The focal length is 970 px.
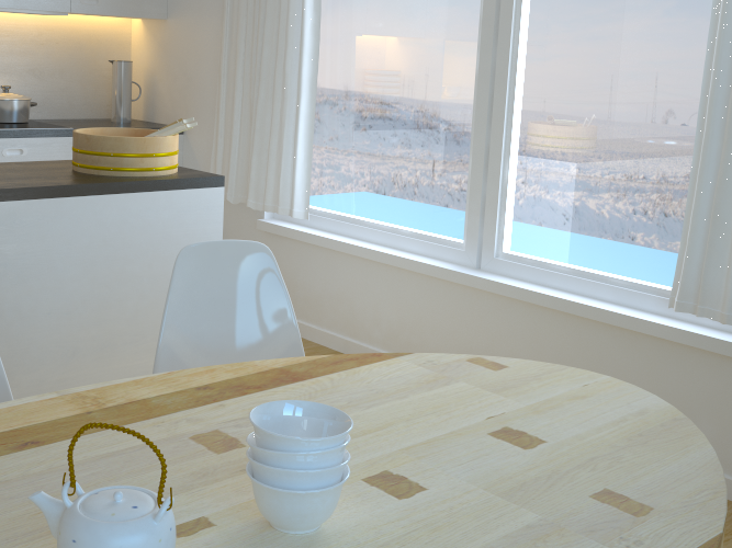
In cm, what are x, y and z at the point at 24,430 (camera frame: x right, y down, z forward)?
(-60, 27, 171)

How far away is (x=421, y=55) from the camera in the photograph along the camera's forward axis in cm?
421

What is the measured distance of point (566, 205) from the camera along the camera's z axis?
12.4ft

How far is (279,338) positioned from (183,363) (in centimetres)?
27

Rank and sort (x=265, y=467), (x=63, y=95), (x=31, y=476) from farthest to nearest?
(x=63, y=95)
(x=31, y=476)
(x=265, y=467)

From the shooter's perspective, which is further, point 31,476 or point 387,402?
point 387,402

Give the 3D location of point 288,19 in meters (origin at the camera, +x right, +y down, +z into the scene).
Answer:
(-0.37, -1.21, 4.53)

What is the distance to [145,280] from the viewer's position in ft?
10.9

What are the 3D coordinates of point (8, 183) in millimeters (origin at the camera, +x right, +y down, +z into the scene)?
(-1126, -284, 3009)

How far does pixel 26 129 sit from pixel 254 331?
8.93ft

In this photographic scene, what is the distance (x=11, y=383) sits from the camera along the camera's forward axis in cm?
306

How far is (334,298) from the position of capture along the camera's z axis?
4672 mm

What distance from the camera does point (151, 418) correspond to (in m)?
1.80

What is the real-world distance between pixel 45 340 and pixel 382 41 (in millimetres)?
2107

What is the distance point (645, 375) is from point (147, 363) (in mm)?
1762

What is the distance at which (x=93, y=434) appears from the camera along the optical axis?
1.71 m

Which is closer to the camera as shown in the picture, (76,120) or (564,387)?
(564,387)

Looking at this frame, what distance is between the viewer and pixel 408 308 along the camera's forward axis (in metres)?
4.33

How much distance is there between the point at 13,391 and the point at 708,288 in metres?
2.24

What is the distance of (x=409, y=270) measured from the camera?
423 cm

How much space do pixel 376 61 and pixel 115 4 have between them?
5.55ft

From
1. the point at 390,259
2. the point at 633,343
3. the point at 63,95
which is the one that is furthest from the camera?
the point at 63,95

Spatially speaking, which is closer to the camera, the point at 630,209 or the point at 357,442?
the point at 357,442
